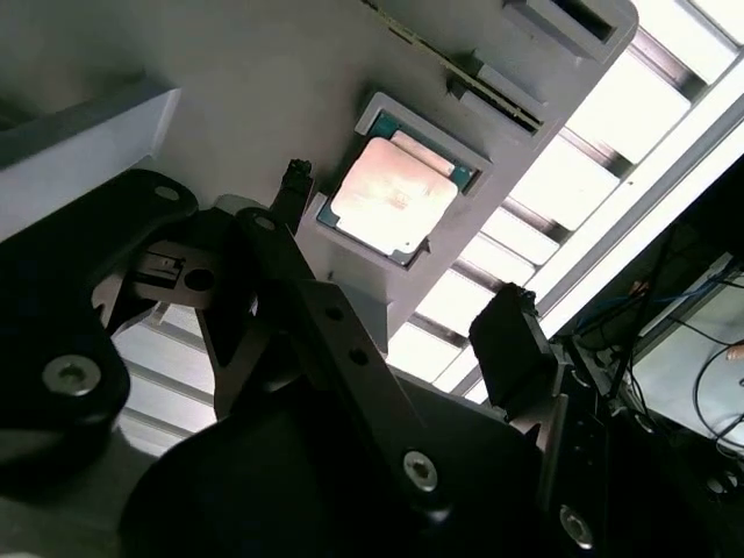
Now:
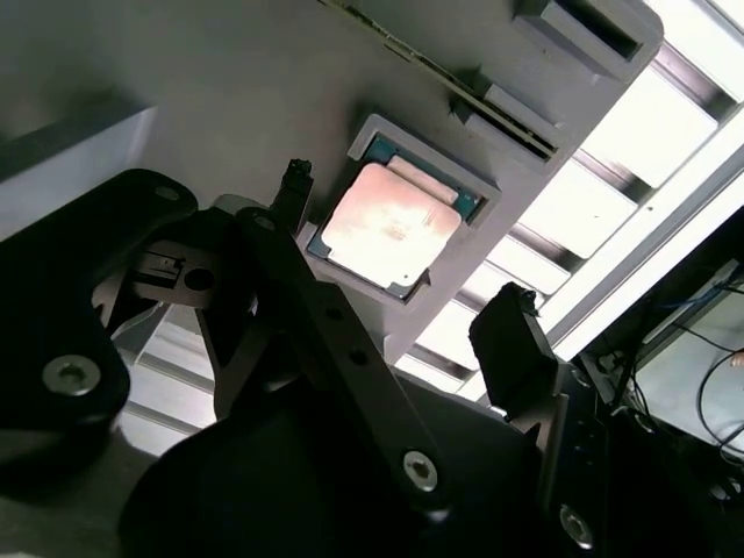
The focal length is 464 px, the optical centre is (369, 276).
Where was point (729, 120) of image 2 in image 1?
[700, 100]
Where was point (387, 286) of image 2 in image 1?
[390, 253]
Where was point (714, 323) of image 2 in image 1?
[710, 317]
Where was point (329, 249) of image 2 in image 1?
[338, 218]
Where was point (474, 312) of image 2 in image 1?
[470, 284]
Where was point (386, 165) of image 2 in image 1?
[390, 139]
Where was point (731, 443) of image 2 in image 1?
[727, 436]
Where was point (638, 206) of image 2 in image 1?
[620, 181]
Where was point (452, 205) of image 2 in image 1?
[449, 176]
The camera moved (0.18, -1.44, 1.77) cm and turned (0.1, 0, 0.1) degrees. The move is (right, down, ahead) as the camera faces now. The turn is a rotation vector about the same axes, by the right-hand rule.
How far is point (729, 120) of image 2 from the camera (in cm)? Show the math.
In image 1: (700, 100)
Lens distortion: small
Without the rotation = (700, 100) rotated by (-0.1, 0, -0.1) degrees = (699, 100)
Shift in x = 699 − 729 = -30 px
Pixels from centre = 699 − 369 = 330 px
Depth = (focal length × move right − pixels from centre × move ahead) ÷ shift = (464 × 0.18 − 330 × 1.77) ÷ (-30) = (83.52 − 584.1) ÷ (-30) = -500.58 ÷ (-30) = 16.7 cm
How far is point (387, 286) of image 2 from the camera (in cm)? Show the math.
In image 1: (390, 253)
Lens distortion: small
Without the rotation = (390, 253) rotated by (-0.1, 0, -0.1) degrees = (390, 254)
Shift in y = 254 − 286 = -32 px
Pixels from centre = 254 − 276 = -22 px
Depth = (focal length × move down − pixels from centre × move ahead) ÷ shift = (464 × (-1.44) − (-22) × 1.77) ÷ (-32) = (-668.16 − (-38.94)) ÷ (-32) = -629.22 ÷ (-32) = 19.7 cm
